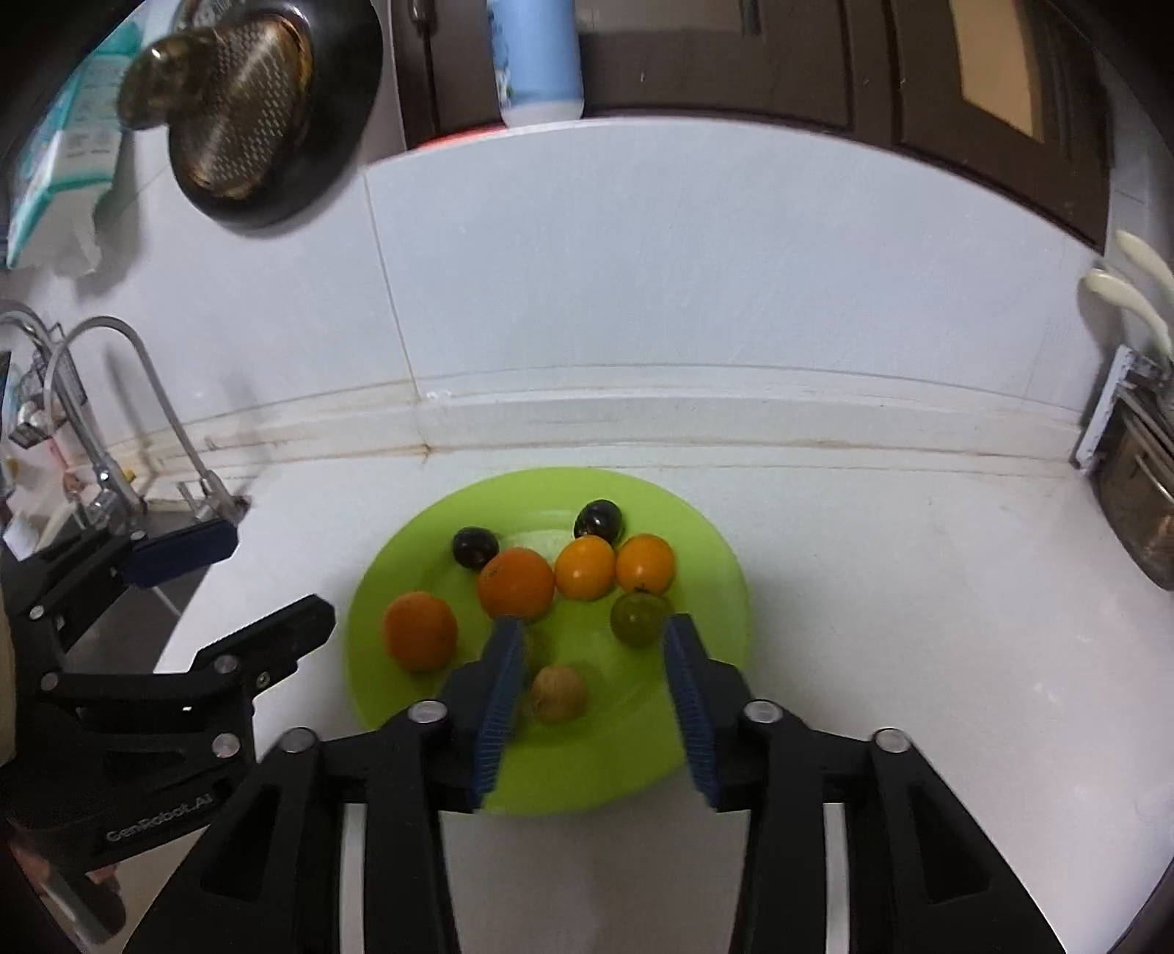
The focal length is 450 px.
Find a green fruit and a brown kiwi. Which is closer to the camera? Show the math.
Green fruit: pixel (640, 618), depth ≈ 21.0 cm
Brown kiwi: pixel (559, 694), depth ≈ 18.2 cm
Depths: 18.2 < 21.0
Answer: brown kiwi
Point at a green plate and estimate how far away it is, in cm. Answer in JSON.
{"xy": [636, 746], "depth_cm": 17.1}
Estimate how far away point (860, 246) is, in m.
0.239
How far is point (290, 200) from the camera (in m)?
0.217
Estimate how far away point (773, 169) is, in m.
0.214
